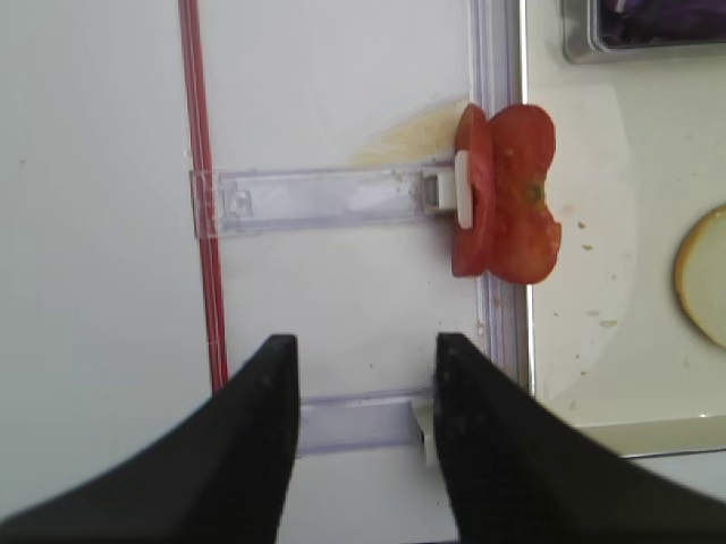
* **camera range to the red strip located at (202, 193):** 32.6 cm
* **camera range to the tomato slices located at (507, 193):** 28.8 cm
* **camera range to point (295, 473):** 34.8 cm
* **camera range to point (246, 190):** 32.8 cm
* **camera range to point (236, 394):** 9.0 cm
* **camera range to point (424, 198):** 32.6 cm
